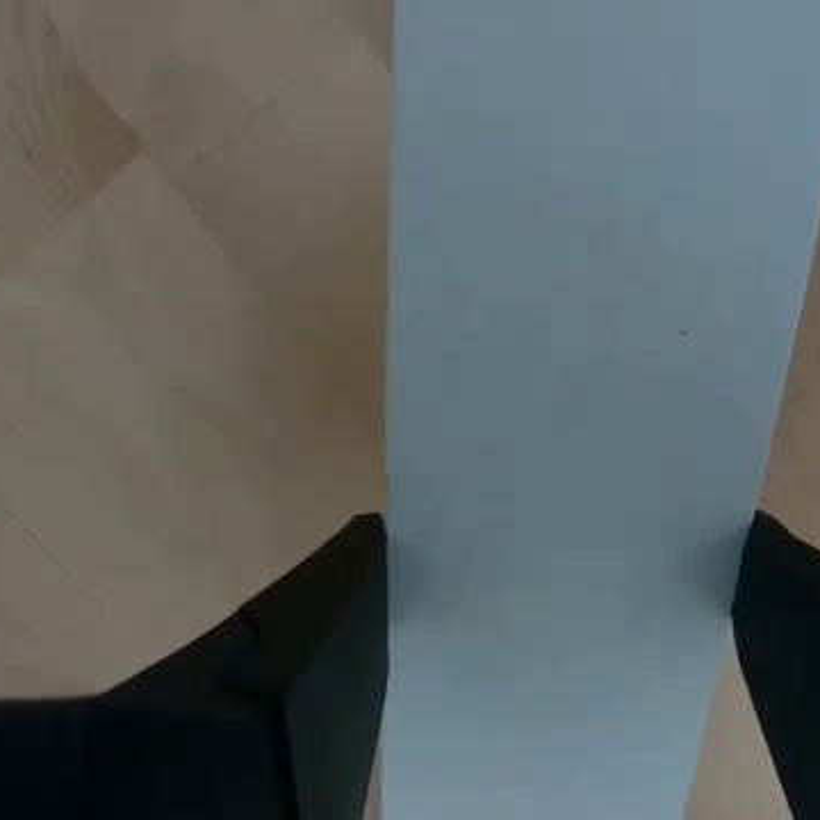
In the wrist camera frame, the gripper points at the flat white cover strip located at (604, 297) by going up.
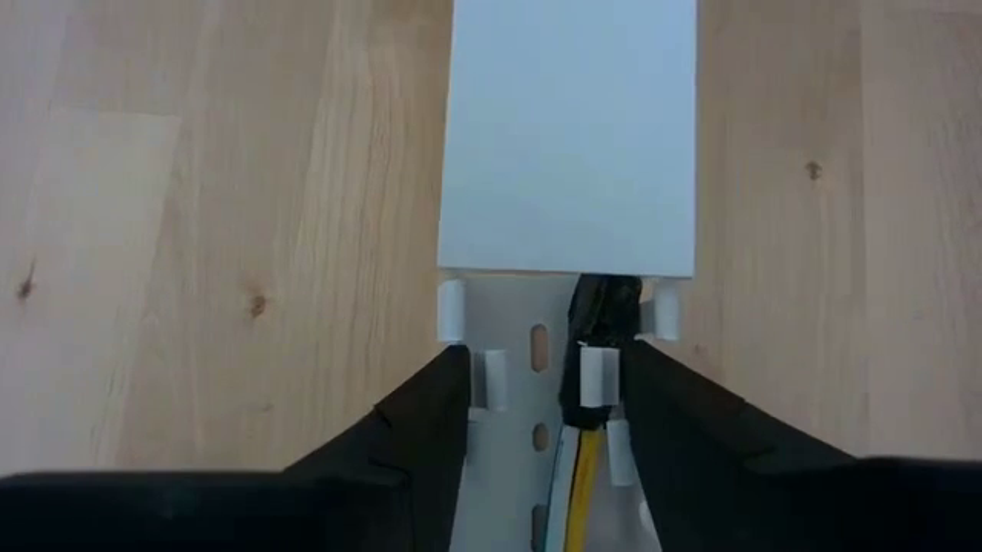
In the wrist camera frame, the gripper points at the white cover located at (568, 138) by going up.
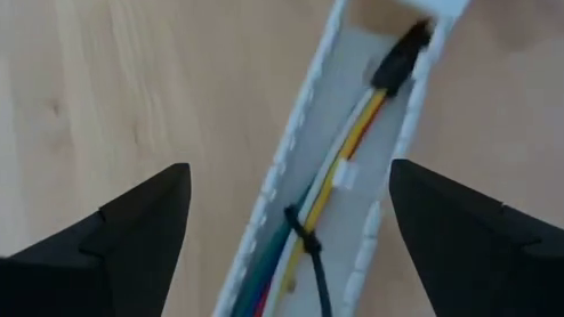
In the wrist camera frame, the gripper points at the slotted channel located at (388, 32) by going up.
